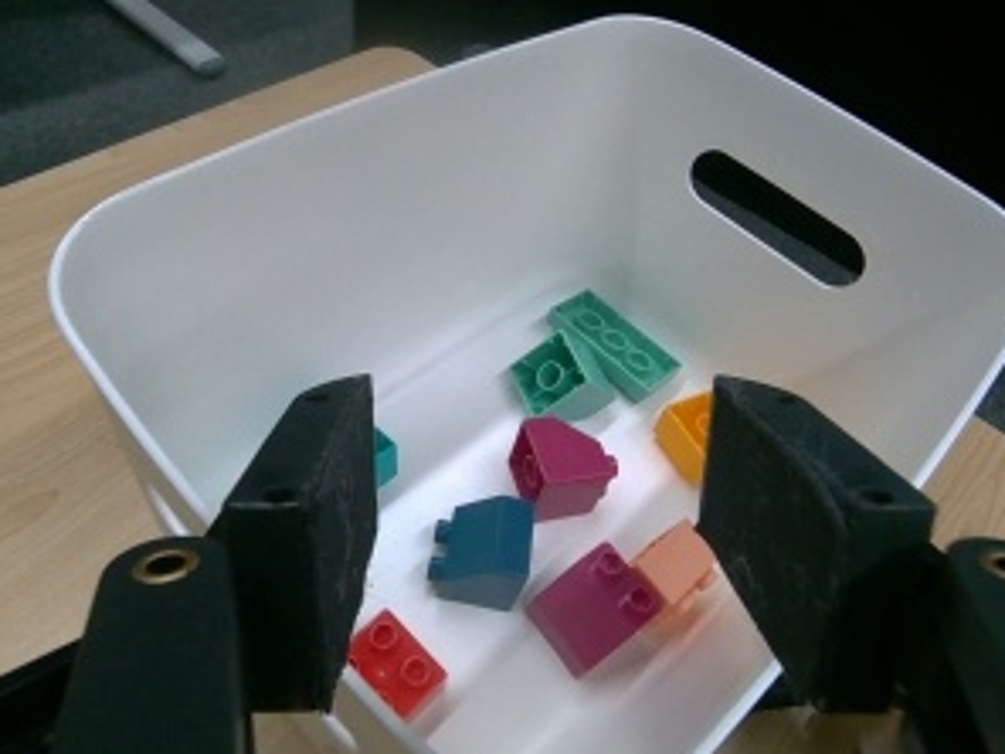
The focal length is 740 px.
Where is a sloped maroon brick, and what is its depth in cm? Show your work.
Location: (565, 467)
Opposite edges: (513, 446), (600, 498)
Size in the image = √((600 − 513)² + (498 − 446)²) = 101 px
Real size ≈ 4.1 cm
Distance = focal length × real size ÷ size in the image = 740 × 4.1 ÷ 101 = 30.0 cm
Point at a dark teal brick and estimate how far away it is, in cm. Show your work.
Location: (480, 551)
Opposite edges: (473, 602), (490, 498)
Size in the image = √((490 − 473)² + (602 − 498)²) = 105 px
Real size ≈ 3.9 cm
Distance = focal length × real size ÷ size in the image = 740 × 3.9 ÷ 105 = 27.5 cm
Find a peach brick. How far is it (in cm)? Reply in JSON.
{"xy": [680, 558], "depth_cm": 27.0}
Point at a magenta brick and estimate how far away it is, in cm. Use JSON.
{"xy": [595, 602], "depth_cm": 26.1}
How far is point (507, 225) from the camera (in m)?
0.328
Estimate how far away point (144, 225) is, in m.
0.189
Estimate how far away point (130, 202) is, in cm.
18.1
